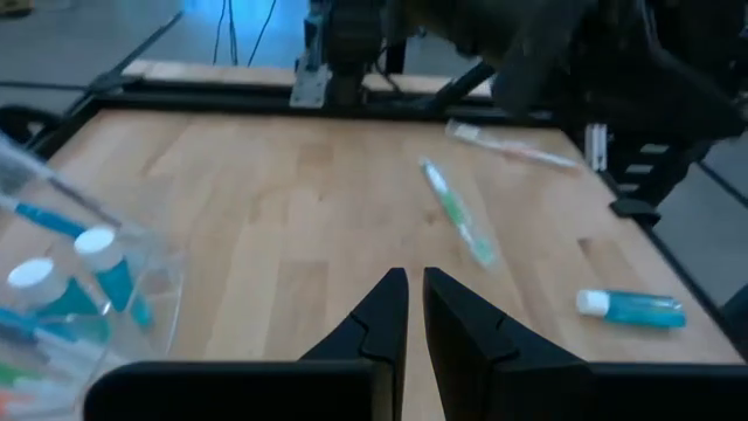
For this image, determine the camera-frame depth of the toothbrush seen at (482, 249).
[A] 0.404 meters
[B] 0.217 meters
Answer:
[A] 0.404 meters
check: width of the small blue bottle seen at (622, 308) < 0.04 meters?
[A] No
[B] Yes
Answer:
[B] Yes
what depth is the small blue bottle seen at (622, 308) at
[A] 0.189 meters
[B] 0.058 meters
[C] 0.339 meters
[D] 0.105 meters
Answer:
[C] 0.339 meters
